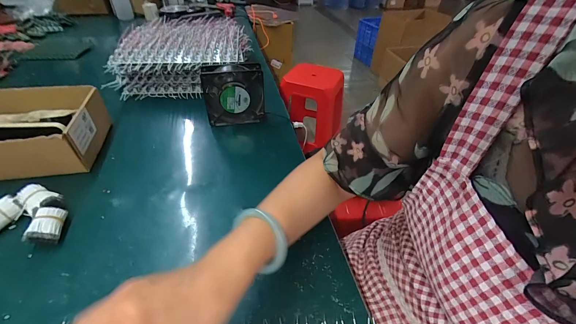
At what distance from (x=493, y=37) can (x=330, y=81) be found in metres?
1.54

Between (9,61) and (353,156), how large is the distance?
117.9 centimetres

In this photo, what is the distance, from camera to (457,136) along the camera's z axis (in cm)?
21.6

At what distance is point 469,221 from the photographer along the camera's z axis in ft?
0.69

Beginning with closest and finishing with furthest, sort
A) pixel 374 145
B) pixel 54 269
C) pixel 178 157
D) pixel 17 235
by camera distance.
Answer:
pixel 374 145
pixel 54 269
pixel 17 235
pixel 178 157

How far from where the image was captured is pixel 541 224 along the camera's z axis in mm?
173

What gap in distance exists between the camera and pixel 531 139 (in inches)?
6.69

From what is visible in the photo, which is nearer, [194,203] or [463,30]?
[463,30]

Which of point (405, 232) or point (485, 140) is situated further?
point (405, 232)

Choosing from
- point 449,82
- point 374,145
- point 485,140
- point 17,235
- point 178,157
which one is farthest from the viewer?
point 178,157

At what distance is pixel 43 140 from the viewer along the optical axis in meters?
0.43

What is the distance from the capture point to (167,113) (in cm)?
66.0

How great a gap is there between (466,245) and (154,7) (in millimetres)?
2154

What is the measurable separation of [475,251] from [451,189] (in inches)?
1.96

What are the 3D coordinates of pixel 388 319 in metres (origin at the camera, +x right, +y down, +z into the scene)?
(0.125, 0.196, 0.338)

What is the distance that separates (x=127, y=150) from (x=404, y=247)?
1.745 feet

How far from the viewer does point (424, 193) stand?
0.848 feet

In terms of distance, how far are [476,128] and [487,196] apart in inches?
1.98

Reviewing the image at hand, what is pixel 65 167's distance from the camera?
481 millimetres

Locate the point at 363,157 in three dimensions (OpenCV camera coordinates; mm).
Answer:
(88, -5, 316)

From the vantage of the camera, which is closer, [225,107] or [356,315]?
[356,315]

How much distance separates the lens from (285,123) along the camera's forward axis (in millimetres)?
657

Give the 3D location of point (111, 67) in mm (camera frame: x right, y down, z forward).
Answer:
(-445, -238, 682)
